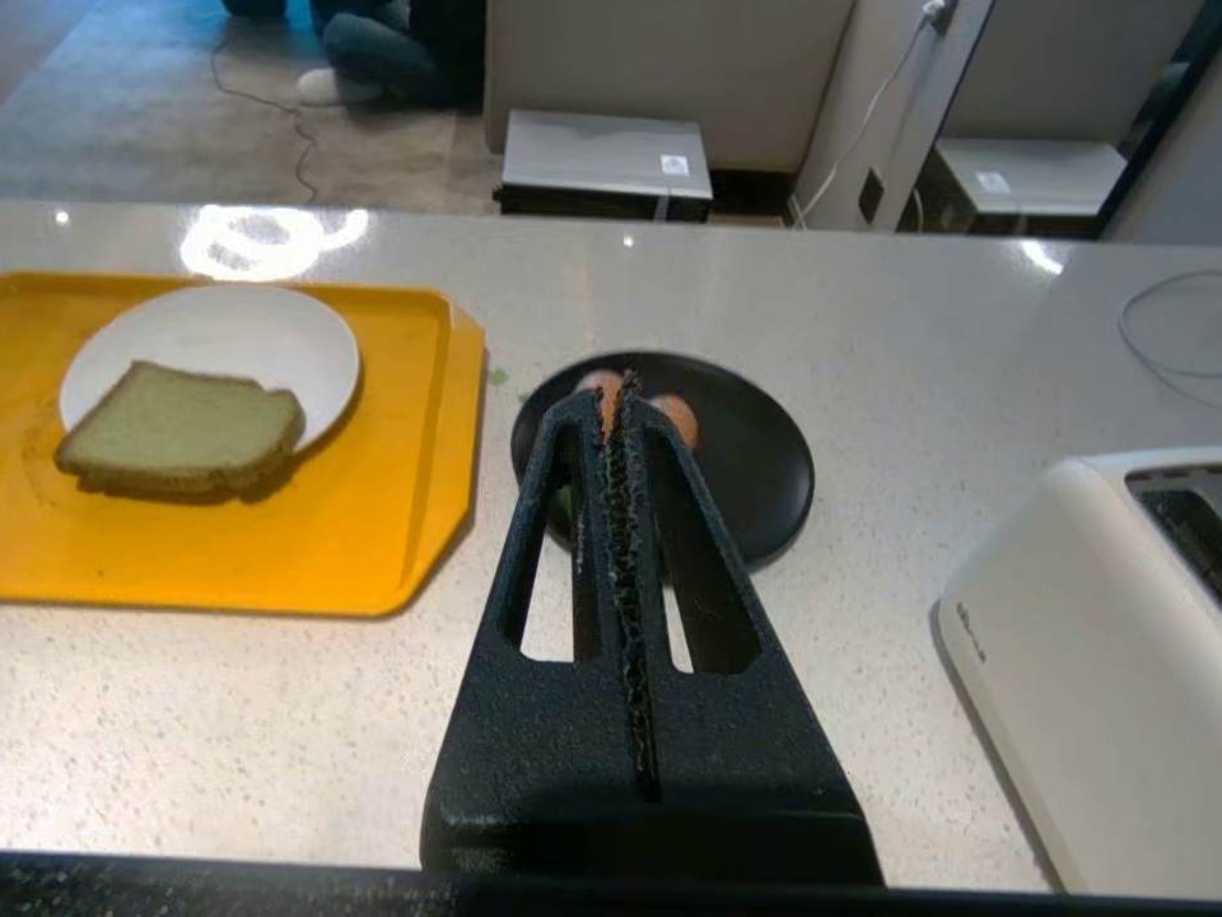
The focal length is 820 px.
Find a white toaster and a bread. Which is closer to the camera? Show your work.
White toaster: at (1136, 615), depth ≈ 34.1 cm
Bread: at (185, 431), depth ≈ 53.4 cm
Depths: 34.1 < 53.4
Answer: white toaster
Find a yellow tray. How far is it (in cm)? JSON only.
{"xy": [326, 549], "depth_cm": 51.8}
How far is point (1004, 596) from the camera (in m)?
0.418
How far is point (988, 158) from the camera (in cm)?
212.2
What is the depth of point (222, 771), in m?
0.426
